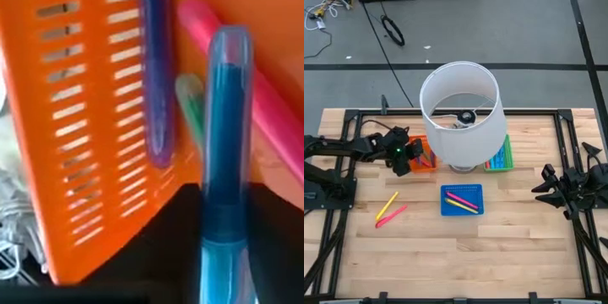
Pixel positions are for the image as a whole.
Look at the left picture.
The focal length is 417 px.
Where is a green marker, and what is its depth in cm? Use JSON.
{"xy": [190, 103], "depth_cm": 14.9}
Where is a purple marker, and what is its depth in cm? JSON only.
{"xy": [153, 40], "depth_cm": 14.4}
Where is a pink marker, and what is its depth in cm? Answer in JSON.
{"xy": [281, 130], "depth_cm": 12.7}
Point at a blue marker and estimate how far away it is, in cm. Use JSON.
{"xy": [226, 181], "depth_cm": 9.4}
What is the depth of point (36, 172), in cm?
14.1
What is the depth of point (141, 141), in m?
0.167
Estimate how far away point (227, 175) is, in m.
0.094
